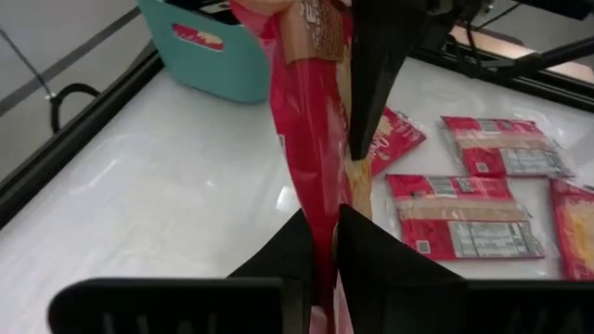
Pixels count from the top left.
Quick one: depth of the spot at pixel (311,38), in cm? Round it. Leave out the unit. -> 8
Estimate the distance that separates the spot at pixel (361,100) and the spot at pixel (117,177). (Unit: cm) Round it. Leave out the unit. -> 28
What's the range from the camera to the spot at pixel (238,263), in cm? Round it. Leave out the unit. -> 27
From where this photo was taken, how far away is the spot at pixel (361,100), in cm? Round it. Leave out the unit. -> 13
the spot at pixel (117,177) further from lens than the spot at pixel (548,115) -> No
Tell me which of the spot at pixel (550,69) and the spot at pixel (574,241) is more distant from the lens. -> spot at pixel (550,69)
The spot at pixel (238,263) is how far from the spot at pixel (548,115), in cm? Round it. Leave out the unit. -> 54
